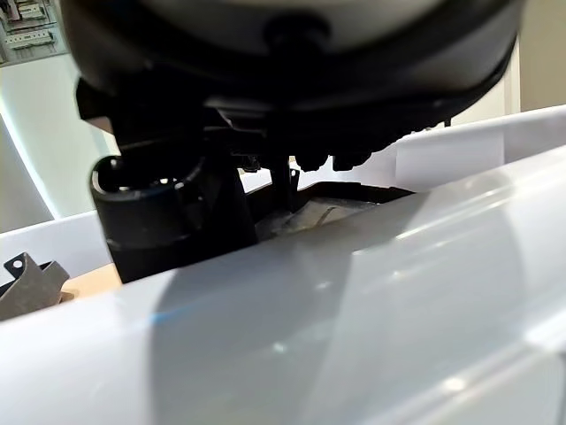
By how much does the camera's distance to the surface at [42, 297] exceed its distance to the surface at [246, 167]? Tell me briefly. Depth difference is 13.6 cm.
the depth at the surface at [534, 313]? Tell me briefly. Depth: 6.7 cm.
How far away from the viewer does the surface at [539, 113] sit? Tell me briefly. I'd estimate 17.8 cm.
